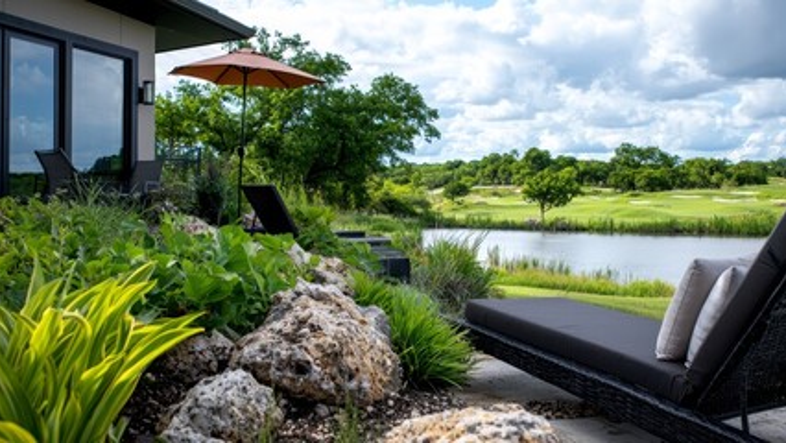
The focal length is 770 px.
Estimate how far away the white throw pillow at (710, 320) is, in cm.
289.8
